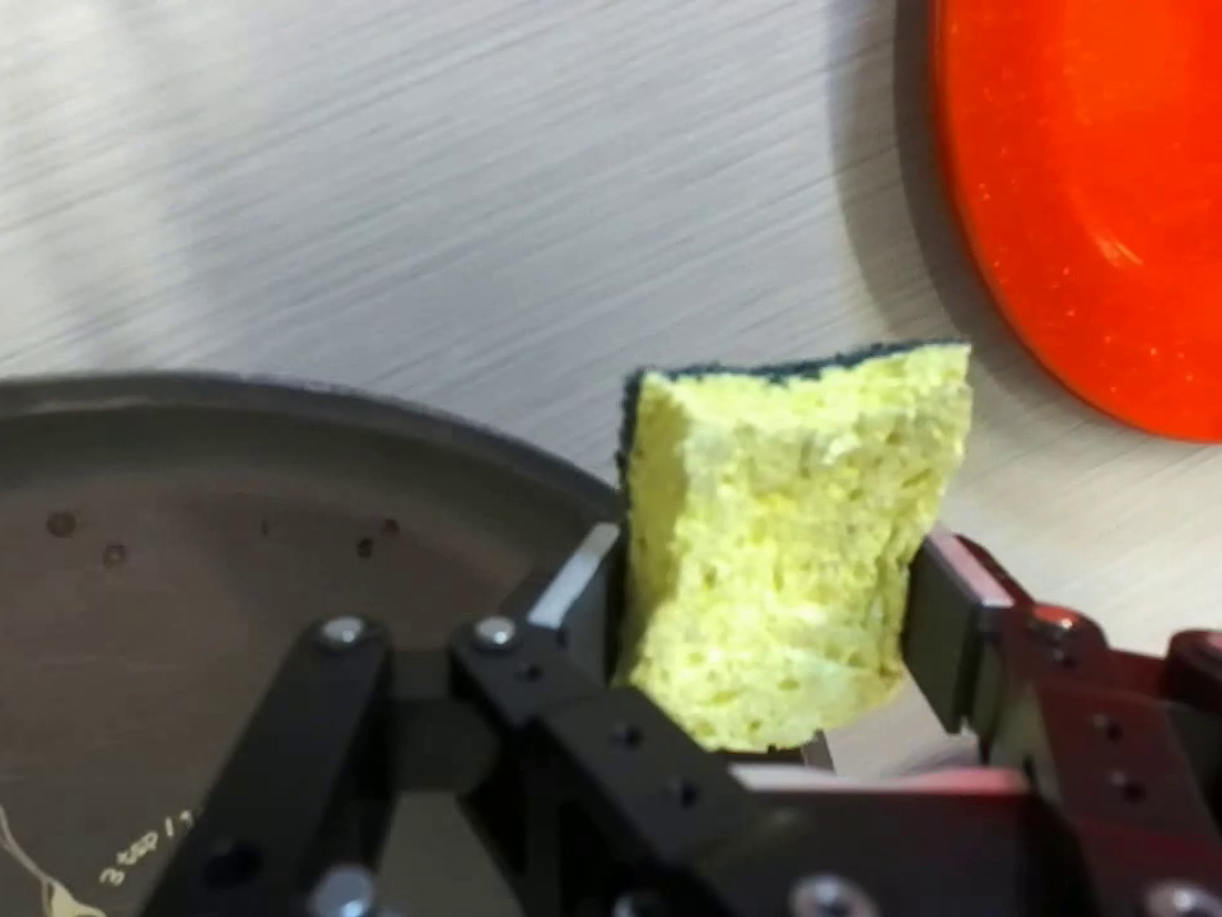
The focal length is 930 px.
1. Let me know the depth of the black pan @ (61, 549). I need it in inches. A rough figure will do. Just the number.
8
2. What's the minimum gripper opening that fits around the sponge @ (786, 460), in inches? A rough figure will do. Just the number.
2
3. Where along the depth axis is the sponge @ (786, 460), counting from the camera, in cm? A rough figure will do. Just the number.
13
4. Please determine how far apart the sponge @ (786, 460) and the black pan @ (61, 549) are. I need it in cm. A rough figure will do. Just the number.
17
